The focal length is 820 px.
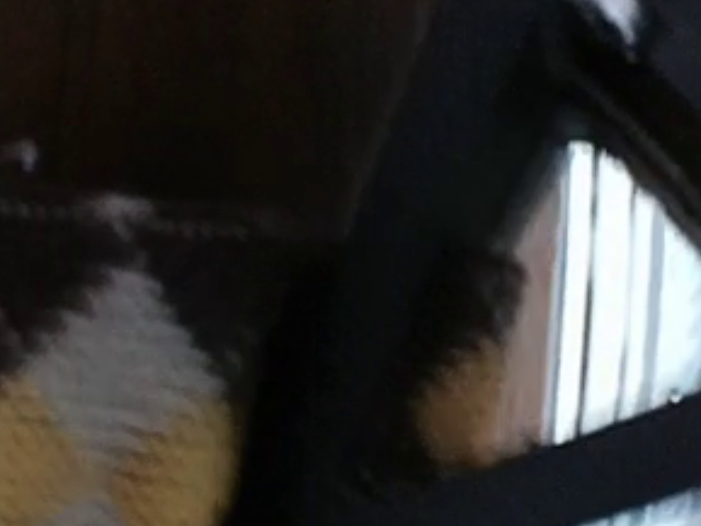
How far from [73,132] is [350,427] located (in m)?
0.04

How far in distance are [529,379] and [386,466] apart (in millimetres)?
87

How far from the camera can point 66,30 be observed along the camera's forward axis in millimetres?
68

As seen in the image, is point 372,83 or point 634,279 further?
point 634,279

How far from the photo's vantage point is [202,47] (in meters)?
0.08

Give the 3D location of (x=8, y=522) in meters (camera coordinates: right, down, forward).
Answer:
(-0.026, 0.020, 0.057)

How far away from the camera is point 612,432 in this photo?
6.4cm

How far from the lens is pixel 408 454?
3.02 inches

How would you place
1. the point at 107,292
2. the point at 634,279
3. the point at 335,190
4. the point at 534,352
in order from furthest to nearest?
1. the point at 634,279
2. the point at 534,352
3. the point at 335,190
4. the point at 107,292

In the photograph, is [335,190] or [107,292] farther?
[335,190]

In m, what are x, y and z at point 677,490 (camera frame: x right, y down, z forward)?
(0.027, 0.019, 0.061)

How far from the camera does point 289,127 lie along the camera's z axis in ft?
0.31

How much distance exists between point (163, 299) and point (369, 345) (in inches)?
0.78

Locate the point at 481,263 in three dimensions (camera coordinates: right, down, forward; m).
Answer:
(0.013, 0.000, 0.081)

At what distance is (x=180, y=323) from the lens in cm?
6.8

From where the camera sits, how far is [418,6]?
11.4cm

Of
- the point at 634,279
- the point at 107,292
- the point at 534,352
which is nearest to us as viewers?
the point at 107,292

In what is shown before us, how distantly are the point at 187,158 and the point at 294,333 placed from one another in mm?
21

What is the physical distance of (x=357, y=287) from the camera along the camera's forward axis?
0.08 metres

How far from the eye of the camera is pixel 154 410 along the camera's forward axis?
6.5cm

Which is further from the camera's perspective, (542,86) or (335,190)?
(335,190)

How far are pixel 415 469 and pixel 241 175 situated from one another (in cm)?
3.6
